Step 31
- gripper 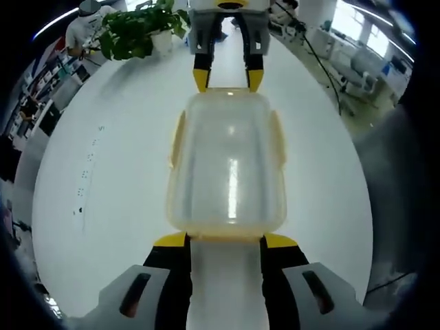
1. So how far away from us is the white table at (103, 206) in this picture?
18.4 cm.
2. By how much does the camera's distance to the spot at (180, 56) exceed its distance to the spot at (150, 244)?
23.5 cm.
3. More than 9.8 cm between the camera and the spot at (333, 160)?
Yes.
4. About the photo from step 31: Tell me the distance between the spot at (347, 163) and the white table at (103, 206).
46.1 cm.
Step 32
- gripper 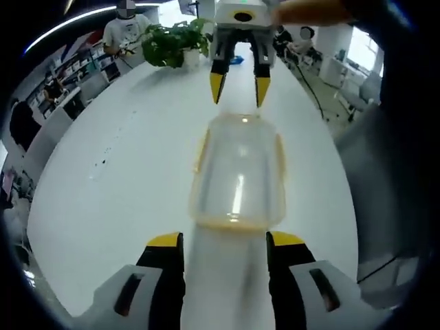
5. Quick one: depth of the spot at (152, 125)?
34.6 cm.
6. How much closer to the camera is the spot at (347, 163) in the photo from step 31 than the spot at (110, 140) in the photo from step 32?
11.8 cm.
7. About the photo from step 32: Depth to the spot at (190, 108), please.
38.0 cm.
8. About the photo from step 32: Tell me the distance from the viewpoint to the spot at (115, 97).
51.5 cm.
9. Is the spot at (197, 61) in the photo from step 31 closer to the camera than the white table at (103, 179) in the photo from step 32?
Yes.
